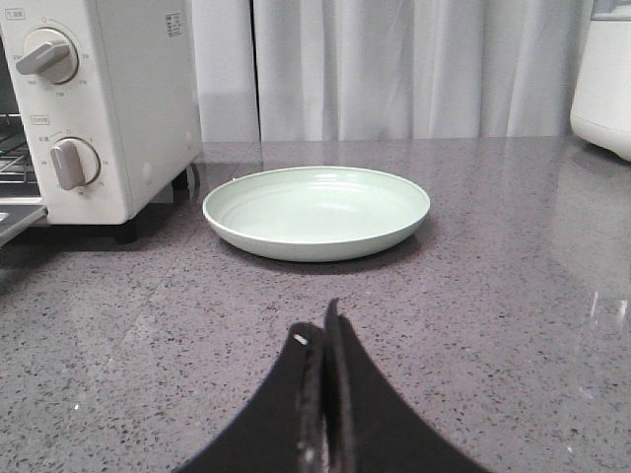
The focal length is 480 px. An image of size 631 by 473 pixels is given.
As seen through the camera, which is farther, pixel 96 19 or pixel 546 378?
pixel 96 19

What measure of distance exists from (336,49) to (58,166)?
0.478 metres

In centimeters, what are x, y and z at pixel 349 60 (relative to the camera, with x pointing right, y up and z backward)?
(5.4, 23.9, -70.8)

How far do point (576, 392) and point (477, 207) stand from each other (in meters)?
0.259

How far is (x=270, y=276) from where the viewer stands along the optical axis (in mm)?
355

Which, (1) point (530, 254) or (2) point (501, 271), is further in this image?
(1) point (530, 254)

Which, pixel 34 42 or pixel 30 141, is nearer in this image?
pixel 34 42

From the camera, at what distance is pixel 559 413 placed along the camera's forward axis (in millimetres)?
227

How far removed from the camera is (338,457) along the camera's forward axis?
70 millimetres

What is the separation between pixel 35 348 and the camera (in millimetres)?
282

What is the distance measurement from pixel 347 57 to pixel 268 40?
116mm

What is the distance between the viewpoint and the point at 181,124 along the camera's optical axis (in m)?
0.500

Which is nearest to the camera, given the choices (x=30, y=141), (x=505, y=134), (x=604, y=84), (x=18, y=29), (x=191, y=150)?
(x=18, y=29)

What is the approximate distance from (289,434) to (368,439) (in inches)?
0.44

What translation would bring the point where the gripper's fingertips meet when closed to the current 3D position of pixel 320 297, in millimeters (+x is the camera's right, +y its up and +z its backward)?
(3, -16, -209)

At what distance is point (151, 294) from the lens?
1.099ft

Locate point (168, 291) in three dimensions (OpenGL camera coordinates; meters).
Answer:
(-0.100, -0.046, -0.339)

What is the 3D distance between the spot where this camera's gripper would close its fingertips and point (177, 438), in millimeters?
136

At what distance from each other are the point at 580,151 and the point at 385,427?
69.8cm

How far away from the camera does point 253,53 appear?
721 mm

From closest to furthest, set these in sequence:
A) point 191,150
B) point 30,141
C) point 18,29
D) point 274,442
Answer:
point 274,442
point 18,29
point 30,141
point 191,150

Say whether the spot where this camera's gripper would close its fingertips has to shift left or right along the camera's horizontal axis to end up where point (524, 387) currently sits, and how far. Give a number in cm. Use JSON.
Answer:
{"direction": "right", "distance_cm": 10.2}

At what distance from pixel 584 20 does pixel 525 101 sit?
4.99 inches

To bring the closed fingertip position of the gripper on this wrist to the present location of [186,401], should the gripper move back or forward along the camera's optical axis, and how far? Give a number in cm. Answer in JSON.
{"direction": "forward", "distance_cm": 12.3}

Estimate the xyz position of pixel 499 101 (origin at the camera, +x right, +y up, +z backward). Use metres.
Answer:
(0.283, 0.186, -0.739)

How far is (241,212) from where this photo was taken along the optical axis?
455 millimetres

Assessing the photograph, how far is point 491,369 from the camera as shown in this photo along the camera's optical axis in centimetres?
25.7
